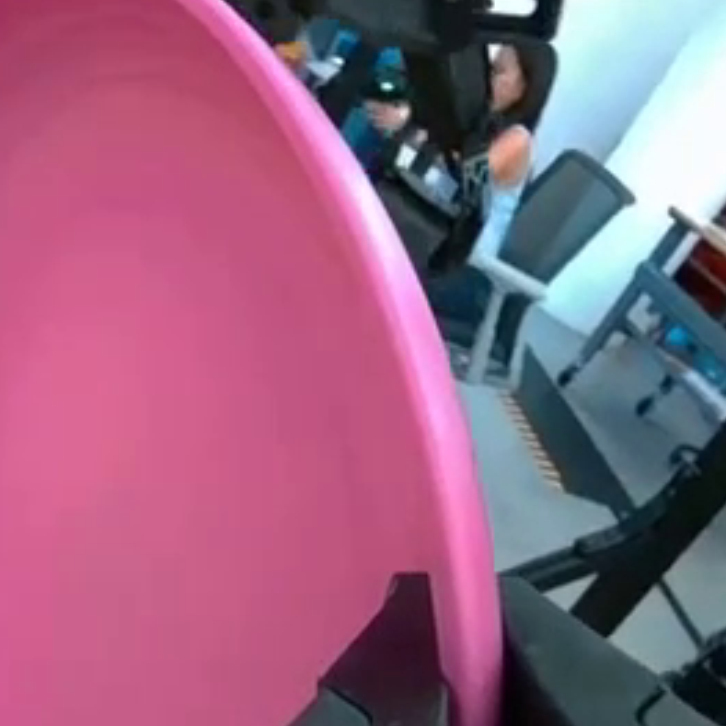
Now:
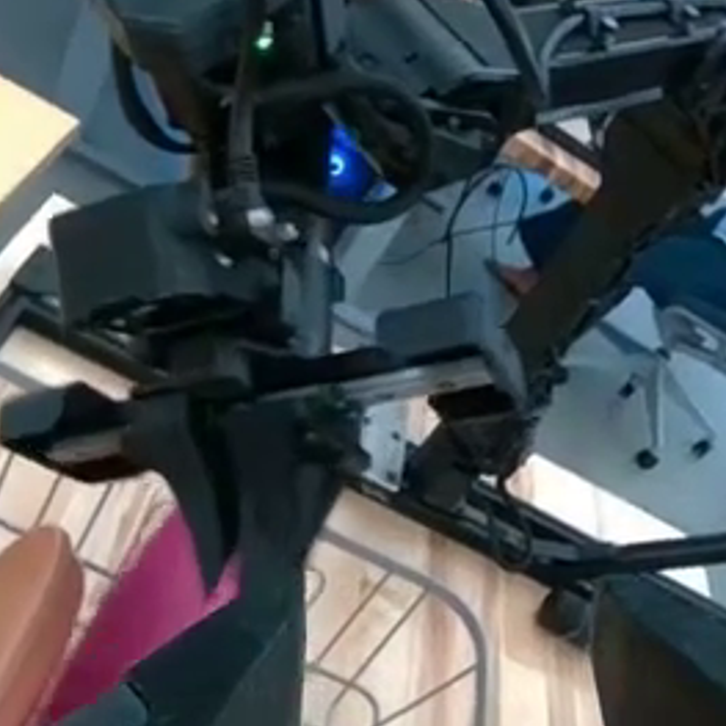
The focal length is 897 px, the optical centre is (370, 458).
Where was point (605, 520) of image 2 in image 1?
hidden
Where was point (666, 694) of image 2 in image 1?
on the gripper
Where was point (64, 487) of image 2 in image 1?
out of view
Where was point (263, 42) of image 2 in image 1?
out of view
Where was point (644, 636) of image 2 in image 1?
on the gripper
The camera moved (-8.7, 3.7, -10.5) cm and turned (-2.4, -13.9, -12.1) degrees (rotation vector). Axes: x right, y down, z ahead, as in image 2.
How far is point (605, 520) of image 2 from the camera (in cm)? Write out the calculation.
Same point in image 1: hidden, so can't triangulate
Depth by eye ≈ 91.2 cm
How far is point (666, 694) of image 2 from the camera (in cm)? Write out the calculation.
Same point in image 1: it moves with the camera, so can't triangulate
Depth by eye ≈ 8.4 cm
